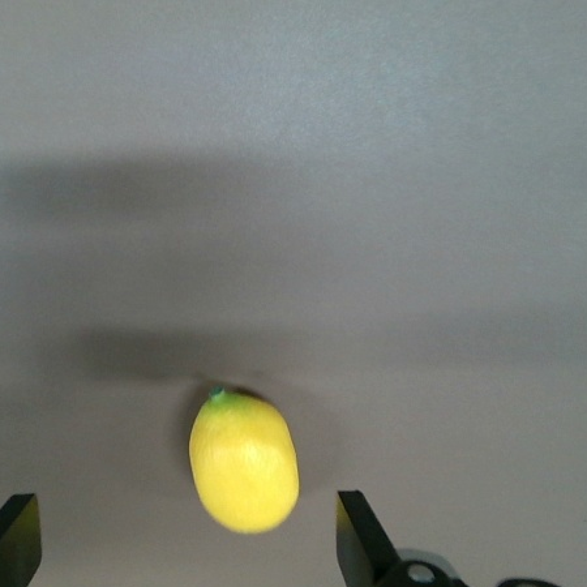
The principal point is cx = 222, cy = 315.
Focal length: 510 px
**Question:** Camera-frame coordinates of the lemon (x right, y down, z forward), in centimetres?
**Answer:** (1.1, 7.7, 26.8)

